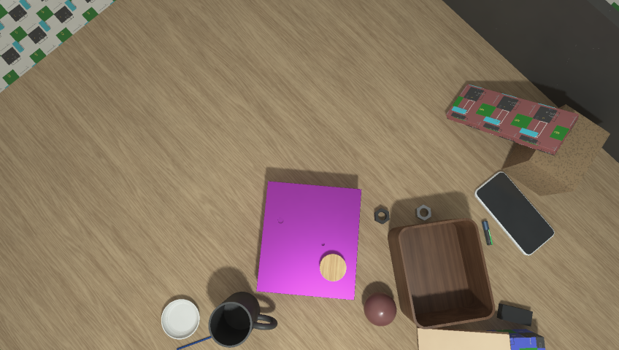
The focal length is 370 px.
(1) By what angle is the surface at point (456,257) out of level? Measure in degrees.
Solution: 0 deg
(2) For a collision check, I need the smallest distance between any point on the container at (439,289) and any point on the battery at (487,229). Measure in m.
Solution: 0.05 m
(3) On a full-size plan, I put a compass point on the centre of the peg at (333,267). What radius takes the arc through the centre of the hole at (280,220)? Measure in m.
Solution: 0.12 m
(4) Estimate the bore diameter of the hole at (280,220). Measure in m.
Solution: 0.01 m
